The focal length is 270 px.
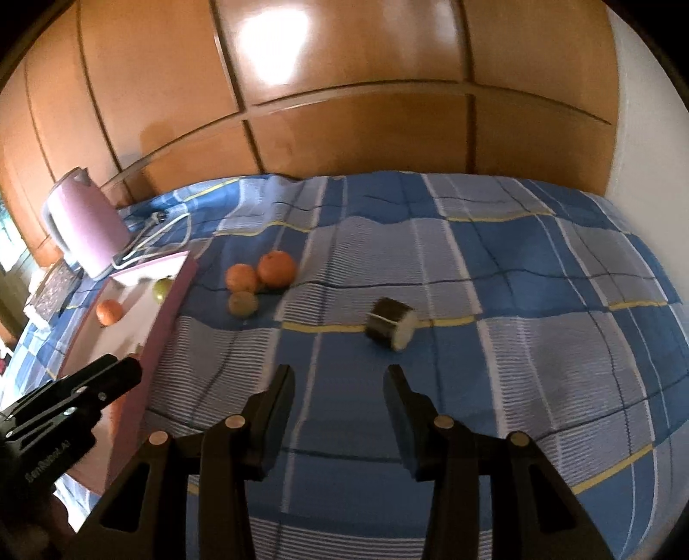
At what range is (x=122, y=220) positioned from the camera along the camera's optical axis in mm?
420

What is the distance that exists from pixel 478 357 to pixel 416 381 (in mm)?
52

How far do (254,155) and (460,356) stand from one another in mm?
475

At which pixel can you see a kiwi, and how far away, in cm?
(243, 303), 23.9 cm

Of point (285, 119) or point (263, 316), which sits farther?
point (285, 119)

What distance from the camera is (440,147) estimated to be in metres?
0.384

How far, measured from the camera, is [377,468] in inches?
5.36

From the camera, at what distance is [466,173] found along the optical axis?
1.348ft

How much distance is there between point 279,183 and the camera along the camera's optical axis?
0.410 m

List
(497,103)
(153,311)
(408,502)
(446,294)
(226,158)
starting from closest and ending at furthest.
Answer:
(408,502) → (446,294) → (153,311) → (497,103) → (226,158)

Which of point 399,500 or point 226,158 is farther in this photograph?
point 226,158

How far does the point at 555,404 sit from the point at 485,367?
6.6 cm

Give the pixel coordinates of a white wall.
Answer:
(637,129)

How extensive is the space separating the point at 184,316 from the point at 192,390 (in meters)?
0.094

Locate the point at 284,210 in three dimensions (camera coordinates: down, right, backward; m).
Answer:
(-0.125, -0.074, -0.351)

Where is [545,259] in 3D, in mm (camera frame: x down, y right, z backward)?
(-45, 228, -224)

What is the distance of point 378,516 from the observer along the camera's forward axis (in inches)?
4.53

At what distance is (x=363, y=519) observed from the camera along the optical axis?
115 millimetres

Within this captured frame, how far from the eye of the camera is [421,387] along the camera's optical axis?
6.77 inches
